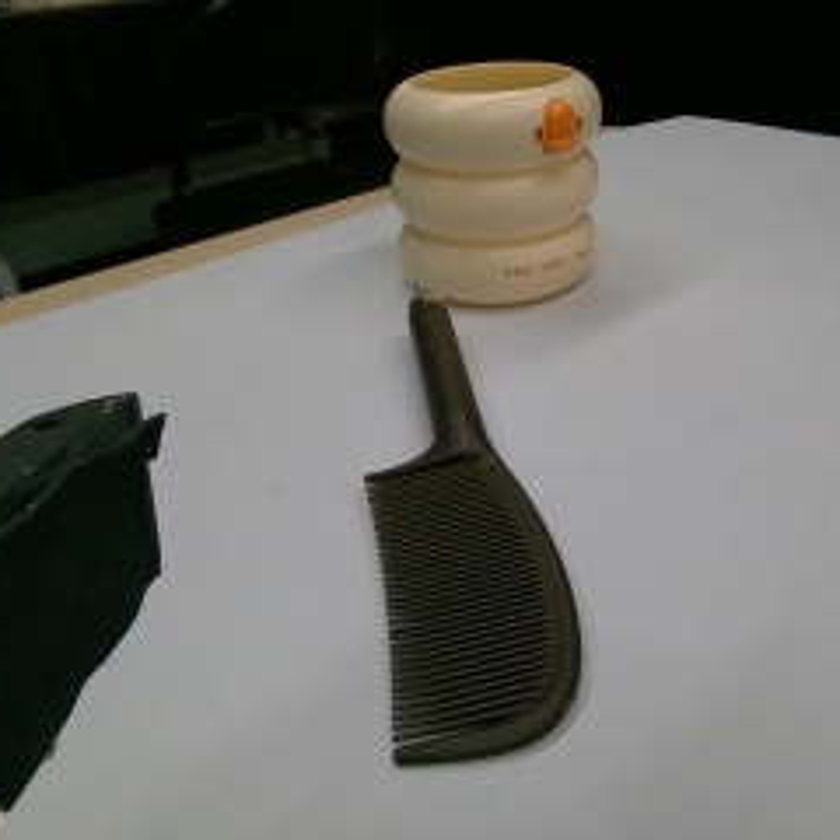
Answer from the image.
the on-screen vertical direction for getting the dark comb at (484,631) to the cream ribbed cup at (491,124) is up
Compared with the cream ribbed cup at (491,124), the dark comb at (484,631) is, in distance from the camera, closer.
